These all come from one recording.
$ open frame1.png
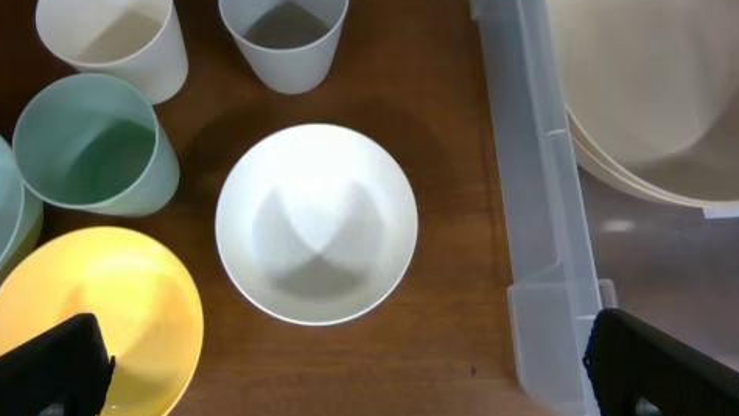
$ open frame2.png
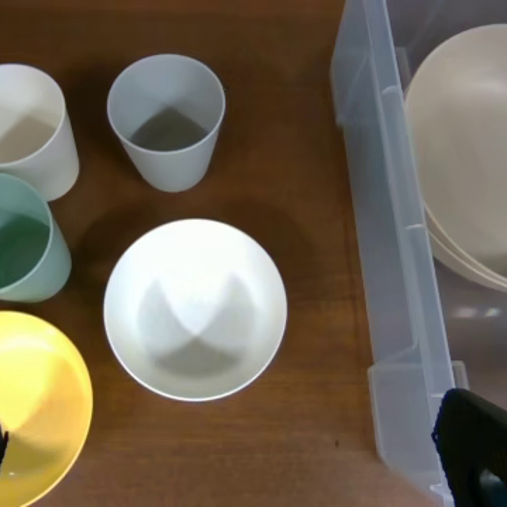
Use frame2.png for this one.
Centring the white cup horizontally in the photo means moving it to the right.
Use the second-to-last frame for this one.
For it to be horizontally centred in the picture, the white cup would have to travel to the right.
